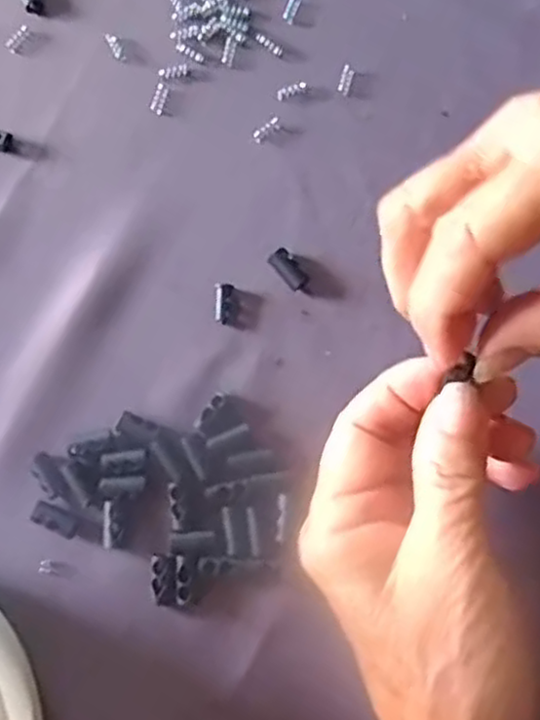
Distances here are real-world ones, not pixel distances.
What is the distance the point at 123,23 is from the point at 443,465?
24.3cm

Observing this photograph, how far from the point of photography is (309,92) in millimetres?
319

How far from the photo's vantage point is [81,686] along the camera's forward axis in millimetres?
282

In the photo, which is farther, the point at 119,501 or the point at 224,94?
the point at 224,94

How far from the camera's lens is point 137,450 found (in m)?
0.289

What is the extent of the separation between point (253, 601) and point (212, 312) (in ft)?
0.376

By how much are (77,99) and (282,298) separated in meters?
0.132

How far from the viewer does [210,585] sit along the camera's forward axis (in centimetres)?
28.3

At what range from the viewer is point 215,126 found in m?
0.315

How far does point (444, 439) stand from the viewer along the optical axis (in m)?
0.227

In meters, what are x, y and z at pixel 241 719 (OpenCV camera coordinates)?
(-0.012, 0.134, 0.283)

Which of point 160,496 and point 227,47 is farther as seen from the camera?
point 227,47

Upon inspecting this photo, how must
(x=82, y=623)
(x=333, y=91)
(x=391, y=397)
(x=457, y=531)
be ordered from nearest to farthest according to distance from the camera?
(x=457, y=531), (x=391, y=397), (x=82, y=623), (x=333, y=91)

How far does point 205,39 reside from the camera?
1.050 feet

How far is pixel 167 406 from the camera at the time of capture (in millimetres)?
297

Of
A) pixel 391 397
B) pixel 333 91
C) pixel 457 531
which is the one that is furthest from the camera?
pixel 333 91

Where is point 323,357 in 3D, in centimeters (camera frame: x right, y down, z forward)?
(2.1, -0.2, 29.9)

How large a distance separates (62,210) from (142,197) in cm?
3.6

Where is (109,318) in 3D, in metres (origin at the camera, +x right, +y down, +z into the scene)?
(-0.068, -0.018, 0.301)

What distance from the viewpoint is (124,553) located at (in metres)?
0.289

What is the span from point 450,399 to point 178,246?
136 millimetres

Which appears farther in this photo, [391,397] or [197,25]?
[197,25]

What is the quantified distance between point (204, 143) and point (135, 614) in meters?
0.197
